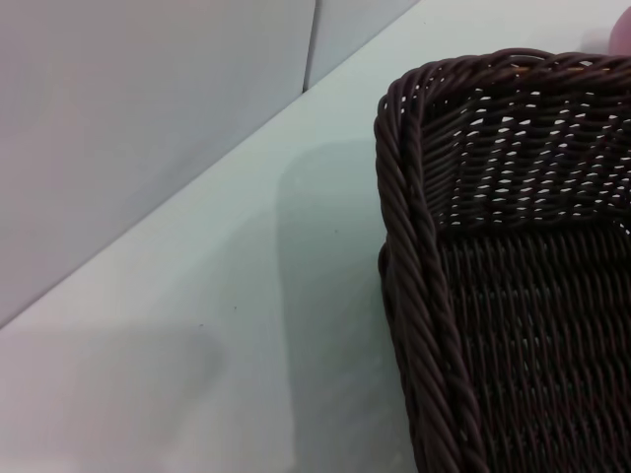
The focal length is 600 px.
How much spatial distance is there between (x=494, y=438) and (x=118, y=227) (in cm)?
19.7

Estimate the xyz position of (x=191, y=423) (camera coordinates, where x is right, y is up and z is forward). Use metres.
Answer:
(-0.050, -0.079, 0.258)

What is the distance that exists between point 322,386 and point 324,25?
7.32 inches

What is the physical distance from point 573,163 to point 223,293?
175 millimetres

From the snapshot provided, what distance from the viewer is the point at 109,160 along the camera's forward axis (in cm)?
24.8

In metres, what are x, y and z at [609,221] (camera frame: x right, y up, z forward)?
(0.160, 0.010, 0.322)

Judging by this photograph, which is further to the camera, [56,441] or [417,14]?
[417,14]

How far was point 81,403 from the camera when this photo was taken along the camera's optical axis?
0.257m

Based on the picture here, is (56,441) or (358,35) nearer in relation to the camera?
(56,441)

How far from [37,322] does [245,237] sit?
0.102 m

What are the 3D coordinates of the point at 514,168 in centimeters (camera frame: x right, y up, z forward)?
(9.5, 3.3, 28.1)

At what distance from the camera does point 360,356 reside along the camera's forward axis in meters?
0.281

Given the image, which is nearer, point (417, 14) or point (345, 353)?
point (345, 353)

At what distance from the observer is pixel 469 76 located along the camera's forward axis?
0.230 m

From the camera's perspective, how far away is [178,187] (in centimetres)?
30.9

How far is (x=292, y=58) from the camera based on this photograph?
31.5cm

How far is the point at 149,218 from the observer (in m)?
0.303

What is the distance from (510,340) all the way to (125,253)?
18.9 cm

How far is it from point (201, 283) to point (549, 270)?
0.174 m

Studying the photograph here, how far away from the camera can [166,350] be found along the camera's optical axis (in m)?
0.272

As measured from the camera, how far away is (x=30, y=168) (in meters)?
0.216
